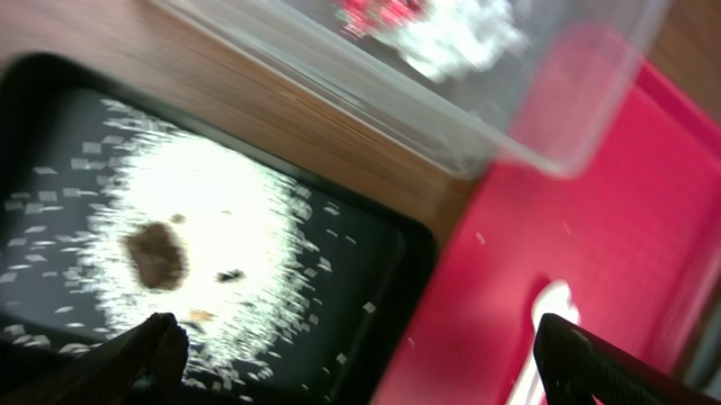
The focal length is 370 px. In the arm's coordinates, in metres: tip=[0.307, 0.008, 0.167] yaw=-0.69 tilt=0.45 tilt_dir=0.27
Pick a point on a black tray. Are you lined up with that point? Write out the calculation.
Black tray: pixel (53, 114)
Where the gripper would land: (294, 228)
Offset right in the image ≈ -0.143 m
Offset up in the image ≈ 0.074 m
Image right, in the arm's axes = (cos(yaw), sin(yaw)) = (cos(-0.69), sin(-0.69)) = (0.771, -0.637)
Image up, in the arm's axes = (-sin(yaw), cos(yaw)) = (0.637, 0.771)
Move = offset right * image right + offset up * image up = -0.143 * (0.771, -0.637) + 0.074 * (0.637, 0.771) = (-0.063, 0.148) m
Target = tip + move = (0.307, 0.008) + (-0.063, 0.148) = (0.244, 0.156) m
Length of the move = sqrt((-0.063)^2 + 0.148^2) = 0.161 m
Lined up (within 0.02 m)? 0.161 >= 0.02, so no
